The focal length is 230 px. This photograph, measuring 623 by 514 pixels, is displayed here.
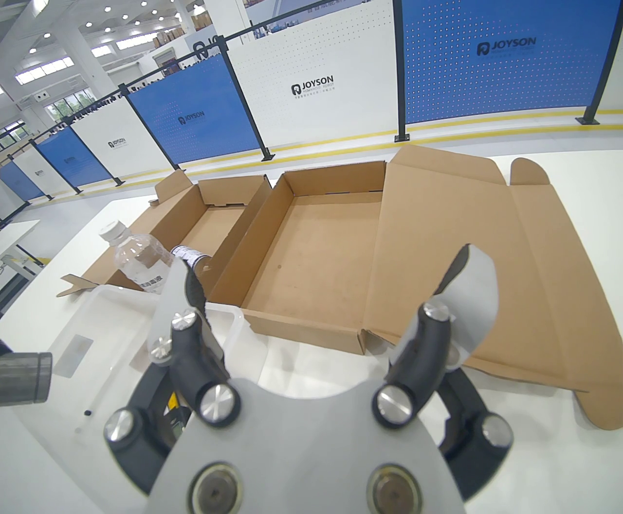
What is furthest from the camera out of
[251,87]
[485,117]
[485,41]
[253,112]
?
[253,112]

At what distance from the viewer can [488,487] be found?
17.7 cm

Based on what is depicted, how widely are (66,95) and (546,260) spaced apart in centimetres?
668.0

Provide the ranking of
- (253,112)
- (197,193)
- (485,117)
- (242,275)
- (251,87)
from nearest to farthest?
(242,275) < (197,193) < (485,117) < (251,87) < (253,112)

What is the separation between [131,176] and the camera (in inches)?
145.79

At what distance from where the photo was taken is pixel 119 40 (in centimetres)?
347.0

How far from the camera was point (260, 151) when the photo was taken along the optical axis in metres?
2.754

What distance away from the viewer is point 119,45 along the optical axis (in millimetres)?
3544

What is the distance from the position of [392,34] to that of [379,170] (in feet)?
6.338

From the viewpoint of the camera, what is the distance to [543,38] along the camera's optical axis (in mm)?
1373

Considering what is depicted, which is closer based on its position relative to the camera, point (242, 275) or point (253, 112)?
point (242, 275)

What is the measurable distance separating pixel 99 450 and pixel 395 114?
8.356 feet

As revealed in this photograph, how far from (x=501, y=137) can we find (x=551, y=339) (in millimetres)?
2169

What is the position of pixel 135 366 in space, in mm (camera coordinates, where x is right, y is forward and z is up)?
(-281, 355, -189)

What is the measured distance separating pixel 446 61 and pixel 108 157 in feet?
14.980

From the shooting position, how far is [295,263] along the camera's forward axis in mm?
402

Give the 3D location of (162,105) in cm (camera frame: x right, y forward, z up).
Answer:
(-169.5, 255.3, 162.0)

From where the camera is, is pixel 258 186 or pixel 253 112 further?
pixel 253 112

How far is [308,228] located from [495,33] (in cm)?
216.3

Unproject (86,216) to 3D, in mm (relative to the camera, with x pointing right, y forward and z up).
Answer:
(-3339, 3272, 468)

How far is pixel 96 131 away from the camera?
3094 mm

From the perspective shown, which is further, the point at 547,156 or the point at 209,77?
the point at 209,77

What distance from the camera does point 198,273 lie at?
1.330ft
